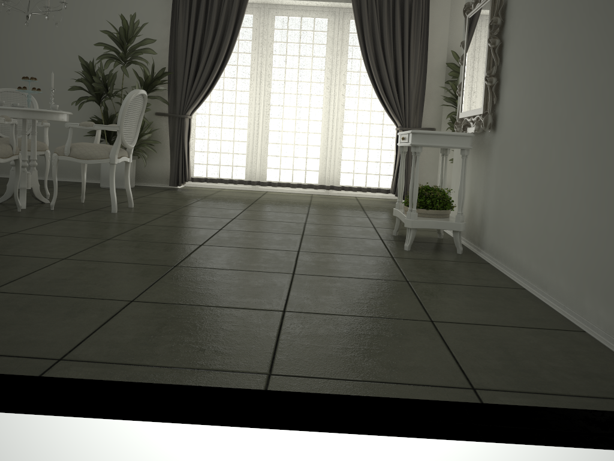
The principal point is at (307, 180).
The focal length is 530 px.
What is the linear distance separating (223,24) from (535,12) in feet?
14.8

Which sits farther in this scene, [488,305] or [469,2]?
[469,2]

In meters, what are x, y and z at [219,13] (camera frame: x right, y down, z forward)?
(-1.11, -2.10, 6.67)

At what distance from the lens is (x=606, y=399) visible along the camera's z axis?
1.49 m

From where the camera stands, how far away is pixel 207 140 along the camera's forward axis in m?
6.93

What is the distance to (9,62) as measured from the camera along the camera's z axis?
22.8 ft

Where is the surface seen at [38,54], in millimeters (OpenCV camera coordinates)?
(-3528, -1644, 6945)

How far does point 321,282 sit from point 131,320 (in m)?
0.98

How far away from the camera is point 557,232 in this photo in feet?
7.99

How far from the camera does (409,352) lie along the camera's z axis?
1.76 m

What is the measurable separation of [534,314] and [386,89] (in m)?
4.61

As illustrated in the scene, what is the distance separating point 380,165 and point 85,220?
3.92 meters

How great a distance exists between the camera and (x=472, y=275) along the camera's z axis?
2.92 meters

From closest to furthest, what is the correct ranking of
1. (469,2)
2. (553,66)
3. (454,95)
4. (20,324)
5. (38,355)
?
(38,355), (20,324), (553,66), (469,2), (454,95)

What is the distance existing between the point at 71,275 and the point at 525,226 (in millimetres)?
2297

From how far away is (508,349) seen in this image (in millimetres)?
1841

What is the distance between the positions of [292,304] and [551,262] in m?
1.24

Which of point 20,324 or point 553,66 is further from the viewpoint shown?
point 553,66

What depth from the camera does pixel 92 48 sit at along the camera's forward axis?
6.92 metres

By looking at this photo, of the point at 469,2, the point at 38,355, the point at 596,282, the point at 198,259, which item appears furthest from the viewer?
the point at 469,2

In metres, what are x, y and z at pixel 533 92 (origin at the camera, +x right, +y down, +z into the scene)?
(1.21, -0.47, 2.82)

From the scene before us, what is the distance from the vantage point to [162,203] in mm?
5302

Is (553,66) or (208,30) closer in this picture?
(553,66)
